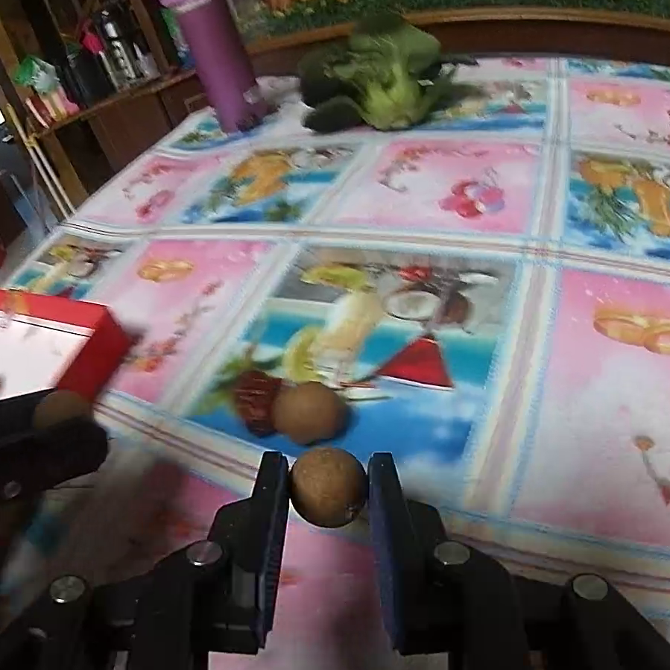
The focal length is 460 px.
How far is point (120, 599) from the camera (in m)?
0.070
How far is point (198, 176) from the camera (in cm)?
40.2
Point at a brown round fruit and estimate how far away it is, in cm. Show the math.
Pixel: (326, 476)
Edges: (329, 447), (329, 527)
Apparent size = 527 - 447 = 80 px
Actual size ≈ 2.1 cm
Distance = focal length · actual size / apparent size = 460 · 2.1 / 80 = 12.1 cm
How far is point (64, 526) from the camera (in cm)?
17.1
